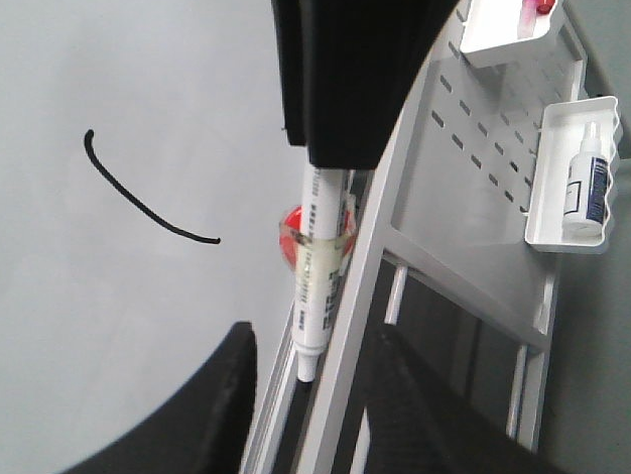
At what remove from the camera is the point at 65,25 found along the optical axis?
225 mm

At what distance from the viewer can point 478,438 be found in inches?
2.84

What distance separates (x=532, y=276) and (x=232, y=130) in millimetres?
471

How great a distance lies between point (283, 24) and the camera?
13.8 cm

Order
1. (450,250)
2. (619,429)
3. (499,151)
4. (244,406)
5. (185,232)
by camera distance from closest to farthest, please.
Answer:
(244,406) < (185,232) < (450,250) < (499,151) < (619,429)

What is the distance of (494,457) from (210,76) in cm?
25.7

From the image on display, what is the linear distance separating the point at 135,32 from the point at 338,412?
270mm

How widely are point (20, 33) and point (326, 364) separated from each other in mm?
265

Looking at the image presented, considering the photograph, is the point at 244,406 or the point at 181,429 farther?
the point at 244,406

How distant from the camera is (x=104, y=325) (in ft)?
0.786

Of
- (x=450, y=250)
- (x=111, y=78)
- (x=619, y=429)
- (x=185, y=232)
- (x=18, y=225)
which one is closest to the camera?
(x=18, y=225)

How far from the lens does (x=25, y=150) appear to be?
215 millimetres

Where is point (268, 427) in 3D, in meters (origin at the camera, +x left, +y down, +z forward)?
(0.029, 0.116, 0.312)

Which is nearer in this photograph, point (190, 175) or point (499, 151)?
point (190, 175)

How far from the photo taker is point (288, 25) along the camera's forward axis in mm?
137

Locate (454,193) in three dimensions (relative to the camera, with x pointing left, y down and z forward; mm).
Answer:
(-135, -43, 484)

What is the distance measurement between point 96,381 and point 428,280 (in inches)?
11.46

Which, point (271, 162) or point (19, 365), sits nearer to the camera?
point (19, 365)

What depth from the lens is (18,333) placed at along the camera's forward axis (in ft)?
0.702

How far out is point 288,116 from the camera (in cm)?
15.4

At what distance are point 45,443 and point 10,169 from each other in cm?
11.9

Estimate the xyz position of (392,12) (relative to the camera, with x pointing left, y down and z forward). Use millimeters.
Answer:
(-18, -53, 117)

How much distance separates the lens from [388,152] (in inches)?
15.77
